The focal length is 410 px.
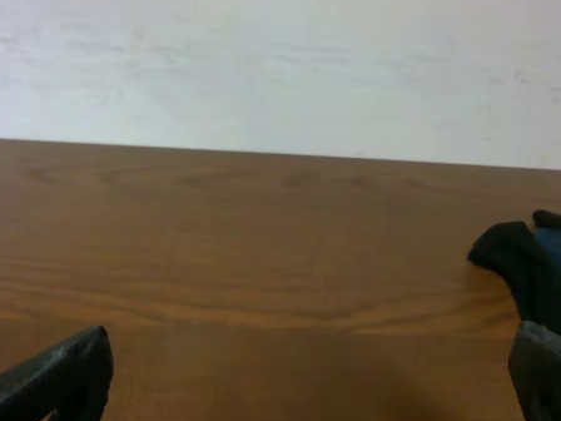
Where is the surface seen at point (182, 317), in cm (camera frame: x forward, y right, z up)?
(33.2, -7.8, -8.6)

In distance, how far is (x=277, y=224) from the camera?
0.447 meters

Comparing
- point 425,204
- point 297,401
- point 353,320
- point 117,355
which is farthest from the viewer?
point 425,204

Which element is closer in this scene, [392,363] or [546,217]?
[392,363]

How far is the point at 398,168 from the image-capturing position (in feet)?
1.910

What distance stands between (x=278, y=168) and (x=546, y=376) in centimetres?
50.2

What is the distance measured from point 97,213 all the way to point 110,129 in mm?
200

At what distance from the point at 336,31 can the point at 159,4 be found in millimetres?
225

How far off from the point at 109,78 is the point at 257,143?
219 mm

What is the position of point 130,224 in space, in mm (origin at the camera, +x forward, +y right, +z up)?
(440, -157, -15)

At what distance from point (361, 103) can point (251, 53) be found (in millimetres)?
164

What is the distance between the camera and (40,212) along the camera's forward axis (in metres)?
0.457

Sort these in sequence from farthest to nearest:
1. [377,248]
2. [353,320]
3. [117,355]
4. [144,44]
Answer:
[144,44] → [377,248] → [353,320] → [117,355]

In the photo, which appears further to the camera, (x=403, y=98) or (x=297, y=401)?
(x=403, y=98)

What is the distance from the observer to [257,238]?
1.397 feet

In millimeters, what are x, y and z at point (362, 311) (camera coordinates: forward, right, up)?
(340, 70, -85)

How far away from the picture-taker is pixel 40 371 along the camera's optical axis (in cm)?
7.4

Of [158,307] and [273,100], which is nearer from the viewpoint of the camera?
[158,307]

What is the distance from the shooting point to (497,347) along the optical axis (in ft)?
1.009

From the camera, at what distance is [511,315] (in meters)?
0.338

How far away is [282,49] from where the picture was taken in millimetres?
534

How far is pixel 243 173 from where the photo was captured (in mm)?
554

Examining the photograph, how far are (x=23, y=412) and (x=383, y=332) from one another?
0.287m
